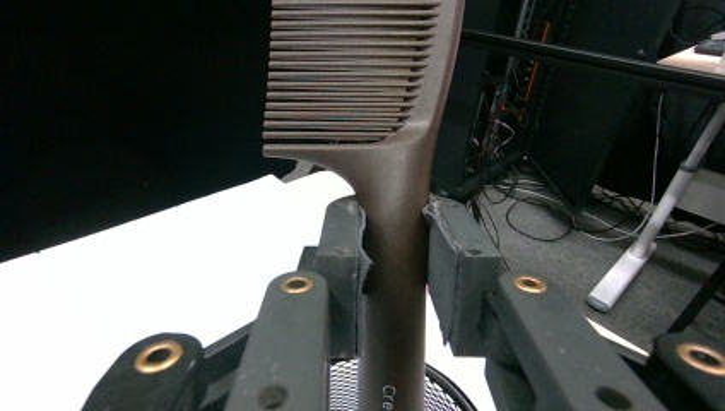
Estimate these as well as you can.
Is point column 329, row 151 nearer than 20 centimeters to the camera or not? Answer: Yes
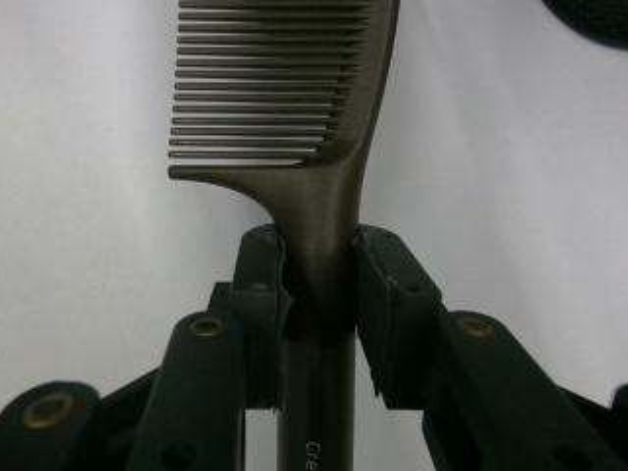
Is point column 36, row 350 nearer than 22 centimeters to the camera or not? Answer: Yes
